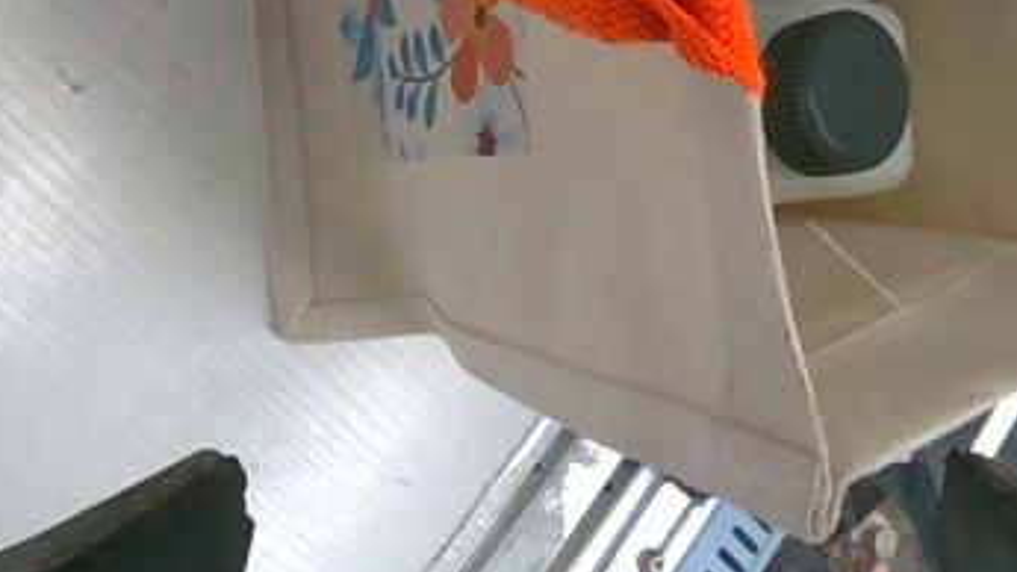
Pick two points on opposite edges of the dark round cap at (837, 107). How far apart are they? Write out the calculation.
True span: about 3.5 cm
Opposite edges: (837, 10), (837, 175)
Apparent span = 175 - 10 = 165 px
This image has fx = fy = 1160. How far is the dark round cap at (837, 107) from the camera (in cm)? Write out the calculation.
Depth = focal length * true span / apparent span = 1160 * 3.5 / 165 = 24.6 cm
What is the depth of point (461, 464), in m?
0.404
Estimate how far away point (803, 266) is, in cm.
23.8
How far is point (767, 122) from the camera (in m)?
0.248
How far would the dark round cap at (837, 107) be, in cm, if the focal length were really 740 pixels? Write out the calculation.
Depth = focal length * true span / apparent span = 740 * 3.5 / 165 = 15.7 cm
